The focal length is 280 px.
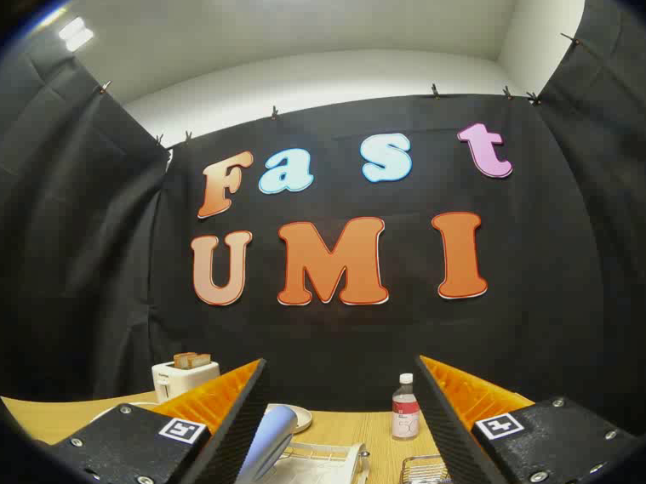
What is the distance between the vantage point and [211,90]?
61.49 inches

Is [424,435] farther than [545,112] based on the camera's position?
No

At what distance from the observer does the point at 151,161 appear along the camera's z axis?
109.8 centimetres

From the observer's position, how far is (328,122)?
3.506 feet

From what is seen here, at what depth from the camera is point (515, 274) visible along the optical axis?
0.690 metres

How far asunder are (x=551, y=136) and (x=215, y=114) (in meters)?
1.742

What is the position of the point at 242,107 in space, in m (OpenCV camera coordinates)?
(-0.474, -0.883, 1.382)

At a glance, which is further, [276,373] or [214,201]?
[214,201]

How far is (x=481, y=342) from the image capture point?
65.6 centimetres

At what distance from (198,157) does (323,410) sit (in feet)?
4.262

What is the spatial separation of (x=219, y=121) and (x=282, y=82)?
0.463m

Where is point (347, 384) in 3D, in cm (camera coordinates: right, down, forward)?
(6.6, 47.4, 70.7)

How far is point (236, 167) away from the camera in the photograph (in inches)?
43.37

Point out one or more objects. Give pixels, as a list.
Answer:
- pale blue plate (267,443)
- white cap (406,378)

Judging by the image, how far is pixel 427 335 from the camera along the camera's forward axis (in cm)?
70.5

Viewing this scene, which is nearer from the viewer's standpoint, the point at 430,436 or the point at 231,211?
the point at 430,436

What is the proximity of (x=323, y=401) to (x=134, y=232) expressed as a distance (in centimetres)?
101.3

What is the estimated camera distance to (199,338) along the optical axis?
87.3cm
